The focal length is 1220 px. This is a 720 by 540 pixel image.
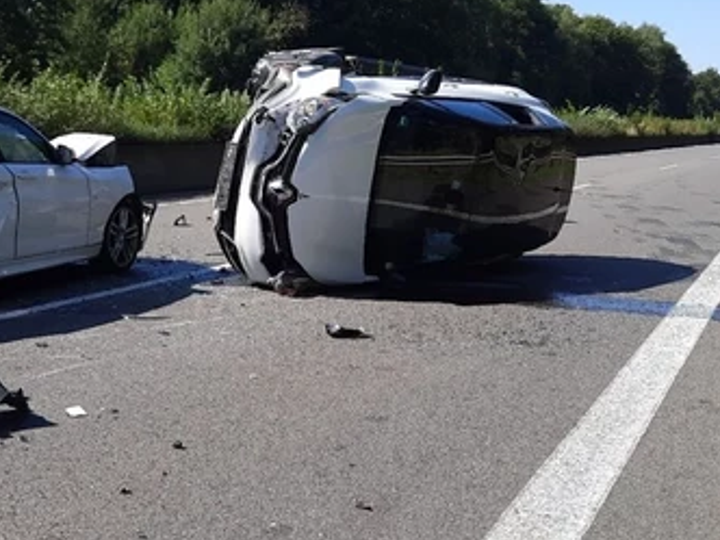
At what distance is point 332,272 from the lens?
983 centimetres

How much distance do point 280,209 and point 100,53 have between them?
180 ft

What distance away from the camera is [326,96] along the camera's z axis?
30.9ft

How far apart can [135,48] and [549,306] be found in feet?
197

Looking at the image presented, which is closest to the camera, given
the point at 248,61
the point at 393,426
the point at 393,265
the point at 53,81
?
the point at 393,426

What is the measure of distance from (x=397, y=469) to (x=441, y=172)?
497cm

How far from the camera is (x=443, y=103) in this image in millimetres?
10068

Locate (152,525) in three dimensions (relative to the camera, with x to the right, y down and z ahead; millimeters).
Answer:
(-753, 930, 4407)

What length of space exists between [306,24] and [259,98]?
210 feet

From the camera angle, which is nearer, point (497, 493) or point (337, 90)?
point (497, 493)

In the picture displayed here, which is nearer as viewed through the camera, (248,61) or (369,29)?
(248,61)

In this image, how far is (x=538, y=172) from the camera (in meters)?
11.3

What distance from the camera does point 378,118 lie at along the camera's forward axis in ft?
31.1

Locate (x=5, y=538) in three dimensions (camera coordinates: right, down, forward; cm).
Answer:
(-124, 94, 420)

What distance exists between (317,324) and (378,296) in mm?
1514

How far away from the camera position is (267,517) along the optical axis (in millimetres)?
4561

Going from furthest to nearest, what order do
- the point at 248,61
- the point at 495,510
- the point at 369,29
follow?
the point at 369,29 > the point at 248,61 > the point at 495,510

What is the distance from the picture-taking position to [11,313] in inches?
336

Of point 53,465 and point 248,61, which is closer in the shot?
point 53,465

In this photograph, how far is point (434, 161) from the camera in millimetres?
9824

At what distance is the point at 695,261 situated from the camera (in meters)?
13.4

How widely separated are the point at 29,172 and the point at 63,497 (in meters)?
4.94

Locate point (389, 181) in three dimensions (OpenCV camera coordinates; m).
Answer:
(0.23, -0.70, 9.57)
